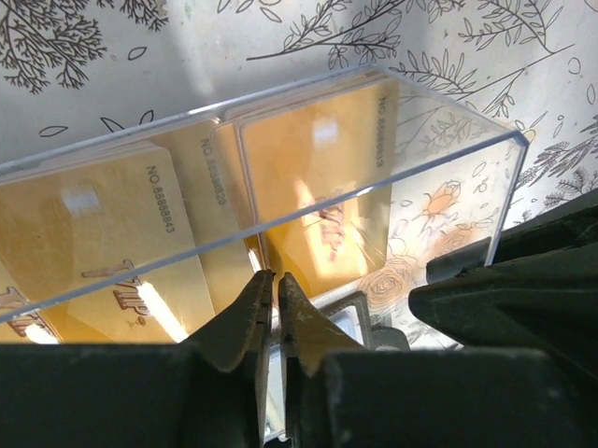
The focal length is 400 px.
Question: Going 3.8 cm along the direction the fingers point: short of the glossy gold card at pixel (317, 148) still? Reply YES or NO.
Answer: NO

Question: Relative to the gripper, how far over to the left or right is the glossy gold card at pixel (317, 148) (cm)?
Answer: 1.5 cm right

